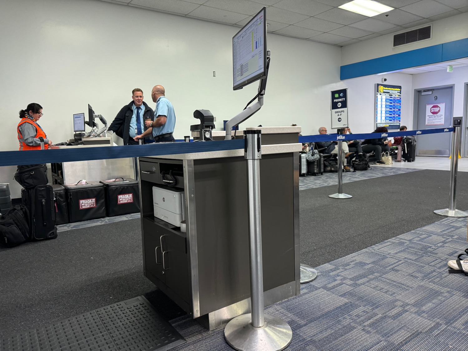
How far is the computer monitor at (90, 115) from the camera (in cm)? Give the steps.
Edges: (88, 103), (91, 127)
Real size ≈ 33.3 cm
Size in the image = √((91 - 88)² + (127 - 103)²) = 24 px
Focal length ≈ 330 px
Depth = focal length × real size / size in the image = 330 × 33.3 / 24 = 457.9 cm
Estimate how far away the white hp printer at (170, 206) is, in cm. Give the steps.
Edges: (173, 187), (173, 225)
Real size ≈ 19.2 cm
Size in the image = 225 - 187 = 38 px
Depth = focal length × real size / size in the image = 330 × 19.2 / 38 = 166.7 cm
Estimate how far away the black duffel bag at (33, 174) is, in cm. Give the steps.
Edges: (14, 176), (47, 176)
Real size ≈ 31.3 cm
Size in the image = 47 - 14 = 33 px
Depth = focal length × real size / size in the image = 330 × 31.3 / 33 = 313.0 cm
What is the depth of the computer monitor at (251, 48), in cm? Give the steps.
Edges: (264, 7), (233, 89)
Real size ≈ 42.2 cm
Size in the image = √((264 - 233)² + (89 - 7)²) = 88 px
Depth = focal length × real size / size in the image = 330 × 42.2 / 88 = 158.3 cm
